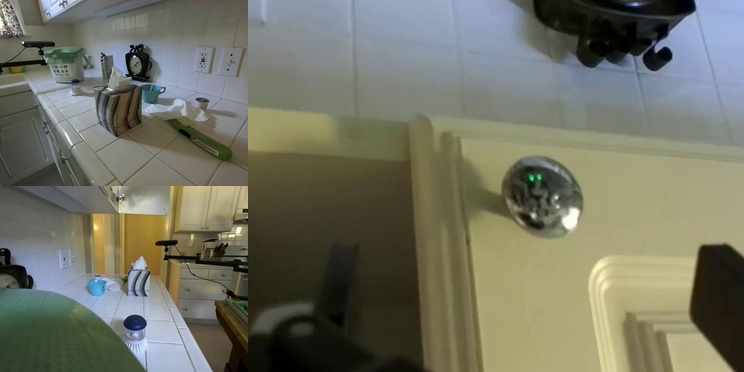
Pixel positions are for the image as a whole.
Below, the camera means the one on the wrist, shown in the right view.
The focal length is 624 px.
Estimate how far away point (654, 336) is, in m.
0.230
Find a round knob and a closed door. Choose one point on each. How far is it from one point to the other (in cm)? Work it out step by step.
Round knob: pixel (543, 196), depth ≈ 21.7 cm
Closed door: pixel (536, 346), depth ≈ 21.0 cm
Gap across the image ≈ 5.1 cm
Depth gap = 21.7 − 21.0 = 0.7 cm
Distance = √(gap across the image² + depth gap²) = √(5.1² + 0.7²) = 5.1 cm
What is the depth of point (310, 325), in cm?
11.5
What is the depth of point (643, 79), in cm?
71.2
